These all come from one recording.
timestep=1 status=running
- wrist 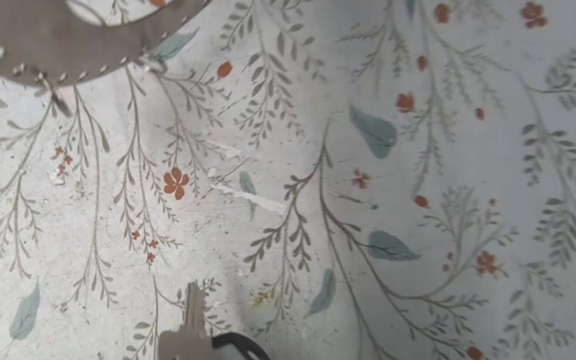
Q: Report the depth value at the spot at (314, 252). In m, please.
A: 0.207 m
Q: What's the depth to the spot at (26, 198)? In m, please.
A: 0.149 m
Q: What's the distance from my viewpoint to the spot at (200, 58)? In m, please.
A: 0.192 m
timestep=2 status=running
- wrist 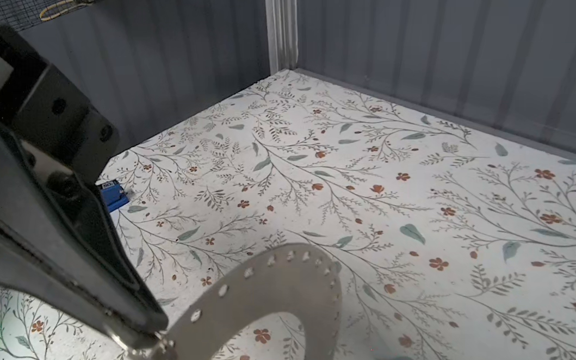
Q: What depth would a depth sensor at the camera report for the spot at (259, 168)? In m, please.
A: 0.593 m
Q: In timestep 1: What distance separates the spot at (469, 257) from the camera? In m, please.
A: 0.244 m
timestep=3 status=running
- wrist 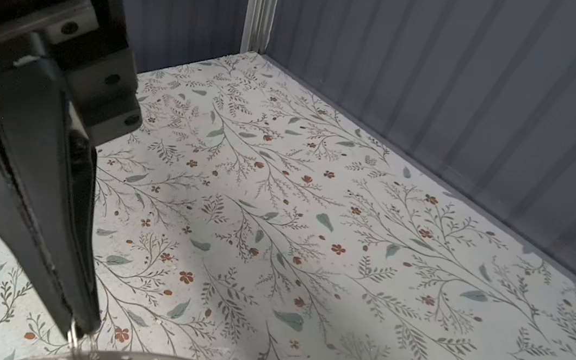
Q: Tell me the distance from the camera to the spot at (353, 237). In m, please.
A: 0.524 m
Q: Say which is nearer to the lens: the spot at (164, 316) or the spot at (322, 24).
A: The spot at (164, 316)
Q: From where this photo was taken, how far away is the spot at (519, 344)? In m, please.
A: 0.473 m
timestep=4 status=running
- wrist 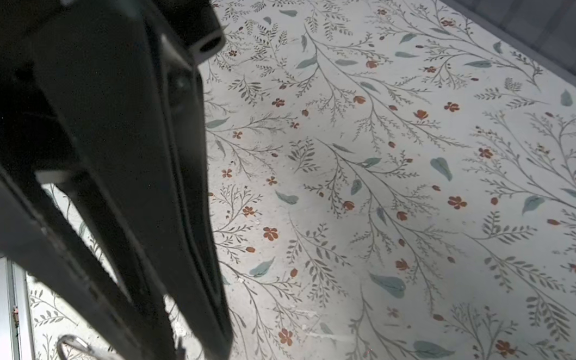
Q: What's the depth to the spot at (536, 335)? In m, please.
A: 0.388 m
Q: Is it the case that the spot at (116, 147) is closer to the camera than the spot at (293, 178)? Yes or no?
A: Yes
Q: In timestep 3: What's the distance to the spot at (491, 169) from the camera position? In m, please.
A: 0.654 m
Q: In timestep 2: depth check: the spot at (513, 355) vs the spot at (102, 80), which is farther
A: The spot at (102, 80)
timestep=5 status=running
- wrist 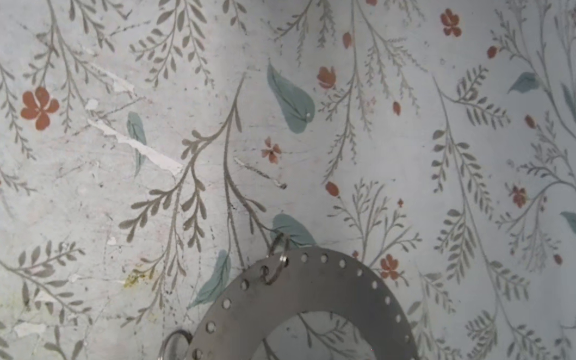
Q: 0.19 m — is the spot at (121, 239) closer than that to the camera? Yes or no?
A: Yes
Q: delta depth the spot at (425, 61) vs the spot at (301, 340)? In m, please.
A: 0.068 m
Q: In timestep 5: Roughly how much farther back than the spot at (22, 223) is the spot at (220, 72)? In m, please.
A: 0.055 m
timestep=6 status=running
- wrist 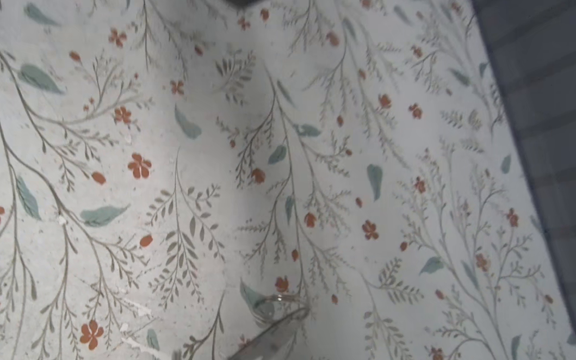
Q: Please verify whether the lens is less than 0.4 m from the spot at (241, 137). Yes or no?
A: Yes
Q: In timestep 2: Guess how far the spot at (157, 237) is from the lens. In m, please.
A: 0.485 m
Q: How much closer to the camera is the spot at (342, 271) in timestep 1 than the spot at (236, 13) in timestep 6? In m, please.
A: 0.110 m
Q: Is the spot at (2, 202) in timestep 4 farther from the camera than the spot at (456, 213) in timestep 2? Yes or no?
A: No
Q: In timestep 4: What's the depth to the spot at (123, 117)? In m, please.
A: 0.063 m
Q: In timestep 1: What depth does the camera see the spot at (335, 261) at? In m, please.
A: 0.211 m
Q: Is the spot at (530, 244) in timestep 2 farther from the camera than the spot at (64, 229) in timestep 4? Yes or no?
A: Yes
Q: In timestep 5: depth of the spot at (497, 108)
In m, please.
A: 0.277 m
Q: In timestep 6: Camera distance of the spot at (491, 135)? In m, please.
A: 0.483 m
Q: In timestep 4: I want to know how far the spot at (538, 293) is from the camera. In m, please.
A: 0.412 m
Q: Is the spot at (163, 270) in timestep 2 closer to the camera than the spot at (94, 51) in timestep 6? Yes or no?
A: No
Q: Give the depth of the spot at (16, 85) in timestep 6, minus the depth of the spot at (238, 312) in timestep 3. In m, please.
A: -0.198 m
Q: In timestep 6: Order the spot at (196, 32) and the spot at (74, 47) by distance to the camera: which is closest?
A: The spot at (74, 47)
